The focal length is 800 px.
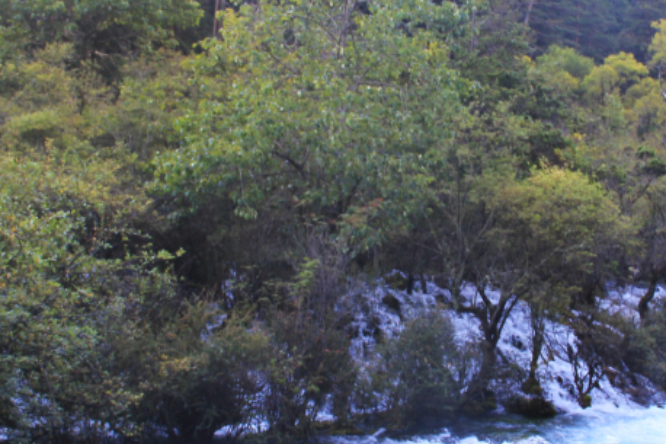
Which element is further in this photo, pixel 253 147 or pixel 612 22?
pixel 612 22

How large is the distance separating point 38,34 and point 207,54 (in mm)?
9092

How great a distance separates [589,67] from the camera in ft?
167

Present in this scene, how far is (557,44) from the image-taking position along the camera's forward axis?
51.9m

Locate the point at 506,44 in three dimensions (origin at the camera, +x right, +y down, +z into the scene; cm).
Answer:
(596, -604, 2665)

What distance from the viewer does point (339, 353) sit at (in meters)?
13.2

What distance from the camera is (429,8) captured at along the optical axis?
16.6 m

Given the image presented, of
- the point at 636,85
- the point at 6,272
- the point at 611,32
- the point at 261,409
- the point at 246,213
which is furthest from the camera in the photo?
the point at 611,32

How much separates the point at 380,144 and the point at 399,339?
4.03 m

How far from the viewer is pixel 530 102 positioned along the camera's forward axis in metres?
24.0

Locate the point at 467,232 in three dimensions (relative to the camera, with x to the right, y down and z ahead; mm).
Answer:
(2868, 213, 16577)

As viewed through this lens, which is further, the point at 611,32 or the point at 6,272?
the point at 611,32

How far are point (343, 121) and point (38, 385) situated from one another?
9178 mm

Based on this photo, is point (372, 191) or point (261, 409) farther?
point (372, 191)

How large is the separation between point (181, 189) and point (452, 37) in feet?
33.2

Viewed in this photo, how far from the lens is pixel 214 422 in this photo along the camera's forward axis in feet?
39.6

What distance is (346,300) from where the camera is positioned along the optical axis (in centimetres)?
1416

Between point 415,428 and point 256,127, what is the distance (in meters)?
6.32

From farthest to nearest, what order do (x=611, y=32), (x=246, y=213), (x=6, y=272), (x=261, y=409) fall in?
(x=611, y=32) → (x=246, y=213) → (x=261, y=409) → (x=6, y=272)

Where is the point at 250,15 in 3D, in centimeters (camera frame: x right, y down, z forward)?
(-182, -474, 1867)

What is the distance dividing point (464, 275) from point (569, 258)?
89.8 inches

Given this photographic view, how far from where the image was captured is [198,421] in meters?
12.1

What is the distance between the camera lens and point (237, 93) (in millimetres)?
16055
